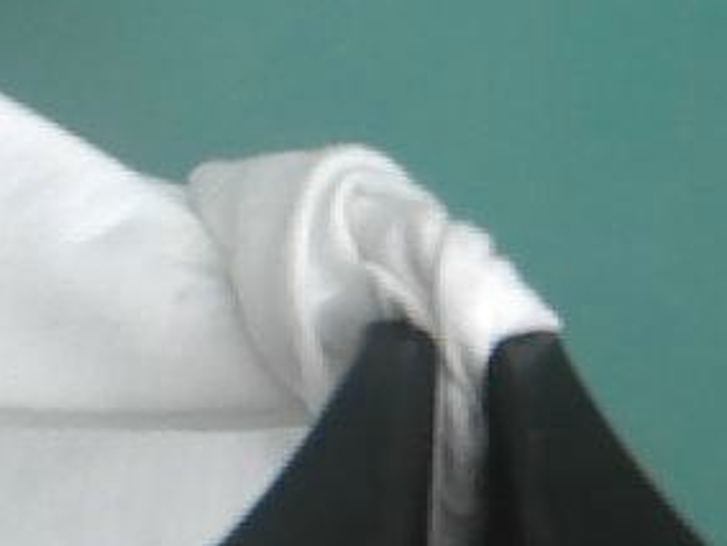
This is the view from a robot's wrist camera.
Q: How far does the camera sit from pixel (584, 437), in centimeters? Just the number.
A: 9.8
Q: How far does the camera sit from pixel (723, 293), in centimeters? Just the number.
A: 32.5
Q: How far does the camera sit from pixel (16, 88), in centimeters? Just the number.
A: 30.6
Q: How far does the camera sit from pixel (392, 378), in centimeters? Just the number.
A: 10.7
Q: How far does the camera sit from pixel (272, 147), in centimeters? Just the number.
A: 31.3
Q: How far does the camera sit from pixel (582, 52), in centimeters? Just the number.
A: 32.8
